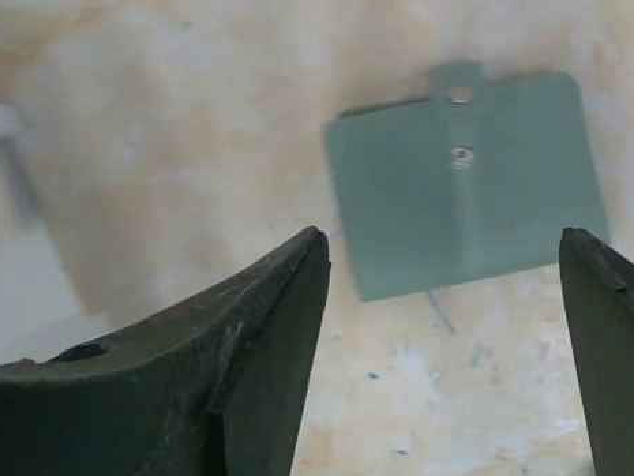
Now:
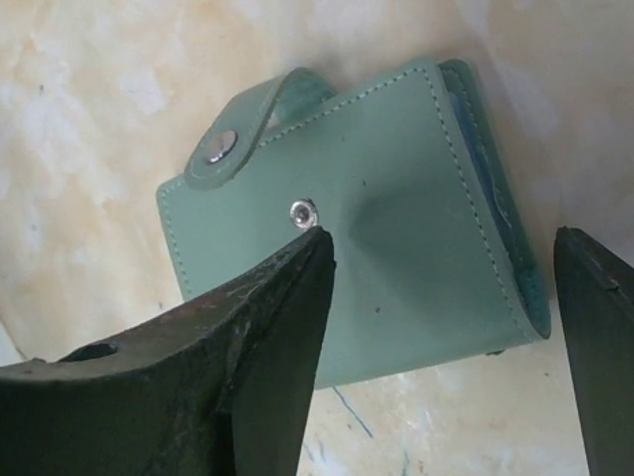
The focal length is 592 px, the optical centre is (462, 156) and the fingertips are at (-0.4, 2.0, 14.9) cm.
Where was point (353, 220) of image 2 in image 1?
[498, 166]
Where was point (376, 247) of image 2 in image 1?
[513, 185]
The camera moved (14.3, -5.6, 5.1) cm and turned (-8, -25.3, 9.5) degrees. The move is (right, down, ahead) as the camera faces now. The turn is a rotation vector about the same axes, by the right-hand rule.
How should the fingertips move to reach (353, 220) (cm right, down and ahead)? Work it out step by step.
In image 1: (498, 166)
Lens distortion: small
Without the rotation = (498, 166) rotated by (8, 25.3, -9.5) degrees = (782, 46)
Parallax in x = 782 − 353 = 429 px
Pixels from centre = 782 − 462 = 320 px
Depth = (focal length × move right − pixels from centre × move ahead) / parallax = (592 × 14.3 − 320 × 5.1) / 429 = (8465.6 − 1632) / 429 = 6833.6 / 429 = 15.9 cm
Right of the camera = (x − centre x) × depth / focal length = (353 − 462) × 15.9 / 592 = -2.9 cm
Down from the camera = (y − centre y) × depth / focal length = (220 − 156) × 15.9 / 592 = 1.7 cm
From the fingertips = (right, down, depth) − fingertips = (-2.9, 1.7, 15.9) − (-0.4, 2.0, 14.9) = (-2.5, -0.3, 1.0) cm
Would the fingertips close on that exact spot? maybe
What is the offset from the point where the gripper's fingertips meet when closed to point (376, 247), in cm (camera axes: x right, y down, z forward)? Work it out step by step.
In image 1: (513, 185)
Lens distortion: small
Without the rotation = (513, 185) rotated by (8, 25.3, -9.5) degrees = (804, 65)
Parallax in x = 804 − 376 = 428 px
Pixels from centre = 804 − 462 = 342 px
Depth = (focal length × move right − pixels from centre × move ahead) / parallax = (592 × 14.3 − 342 × 5.1) / 428 = (8465.6 − 1744.2) / 428 = 6721.4 / 428 = 15.7 cm
Right of the camera = (x − centre x) × depth / focal length = (376 − 462) × 15.7 / 592 = -2.3 cm
Down from the camera = (y − centre y) × depth / focal length = (247 − 156) × 15.7 / 592 = 2.4 cm
From the fingertips = (right, down, depth) − fingertips = (-2.3, 2.4, 15.7) − (-0.4, 2.0, 14.9) = (-1.9, 0.4, 0.8) cm
Would the fingertips close on that exact spot? yes
